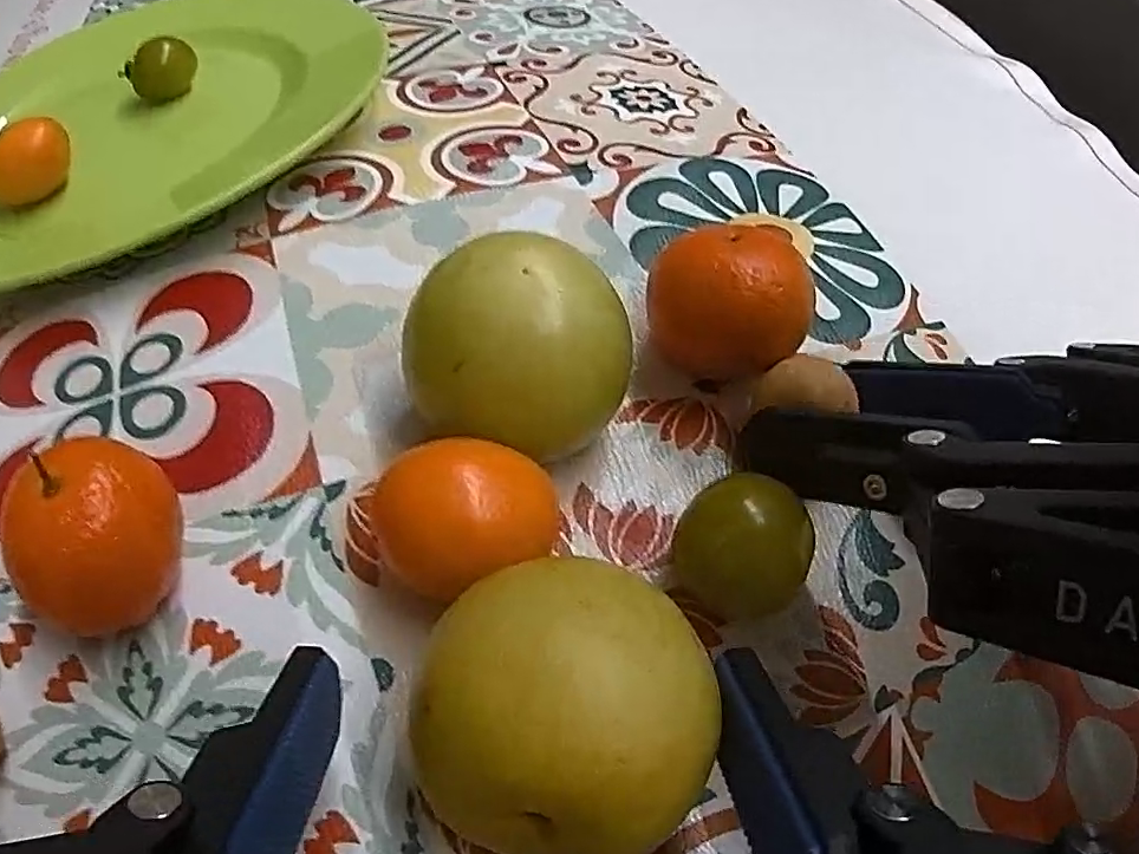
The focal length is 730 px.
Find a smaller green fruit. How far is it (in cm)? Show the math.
Pixel: (743, 539)
Opposite edges: (702, 600), (791, 491)
Size in pixels = √((791 − 702)² + (600 − 491)²) = 141 px
Real size ≈ 2.7 cm
Depth = focal length × real size ÷ size in pixels = 730 × 2.7 ÷ 141 = 14.0 cm
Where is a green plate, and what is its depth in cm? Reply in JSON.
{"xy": [291, 64], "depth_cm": 24.7}
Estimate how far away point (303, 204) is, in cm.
21.1
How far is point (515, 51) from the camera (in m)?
0.275
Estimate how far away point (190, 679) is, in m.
0.132
